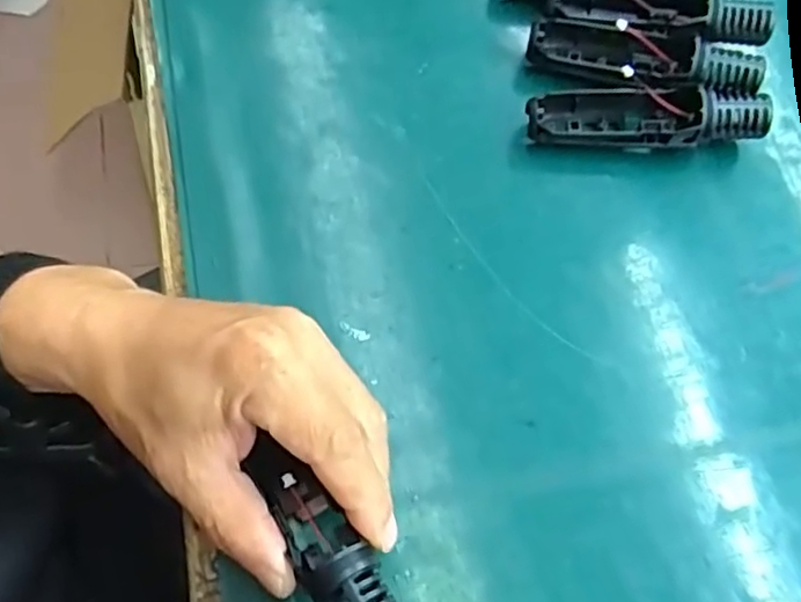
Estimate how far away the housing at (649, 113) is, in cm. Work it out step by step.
Opposite edges: (527, 116), (773, 116)
Actual span ≈ 12.9 cm
Apparent span = 773 - 527 = 246 px
Focal length ≈ 720 px
Distance = focal length · actual span / apparent span = 720 · 12.9 / 246 = 37.8 cm
